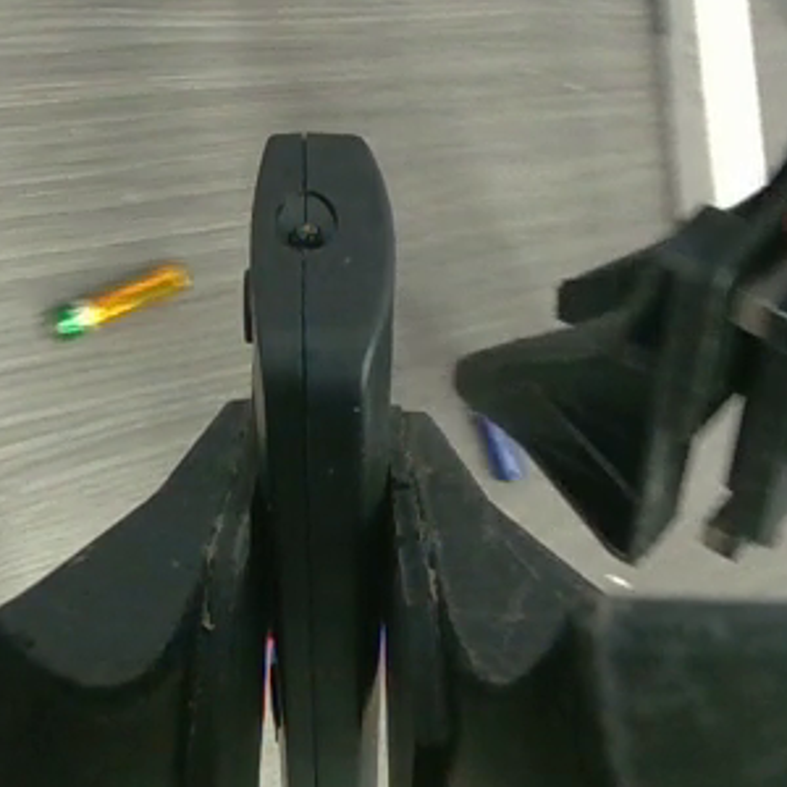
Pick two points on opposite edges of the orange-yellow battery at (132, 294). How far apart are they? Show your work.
True size ≈ 4.4 cm
Edges: (54, 327), (188, 272)
Size in the image = √((188 - 54)² + (327 - 272)²) = 145 px
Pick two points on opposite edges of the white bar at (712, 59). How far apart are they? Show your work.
True size ≈ 3.9 cm
Edges: (663, 64), (754, 56)
Size in the image = √((754 - 663)² + (64 - 56)²) = 91 px
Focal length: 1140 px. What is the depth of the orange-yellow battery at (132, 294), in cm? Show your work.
Depth = focal length × true size / size in the image = 1140 × 4.4 / 145 = 34.6 cm
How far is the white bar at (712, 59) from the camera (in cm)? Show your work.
Depth = focal length × true size / size in the image = 1140 × 3.9 / 91 = 48.9 cm
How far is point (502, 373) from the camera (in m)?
0.319
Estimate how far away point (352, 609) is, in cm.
11.2
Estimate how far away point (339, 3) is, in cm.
40.8
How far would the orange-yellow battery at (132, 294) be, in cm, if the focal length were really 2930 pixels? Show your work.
Depth = focal length × true size / size in the image = 2930 × 4.4 / 145 = 88.9 cm
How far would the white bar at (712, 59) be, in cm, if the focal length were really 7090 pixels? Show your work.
Depth = focal length × true size / size in the image = 7090 × 3.9 / 91 = 303.9 cm
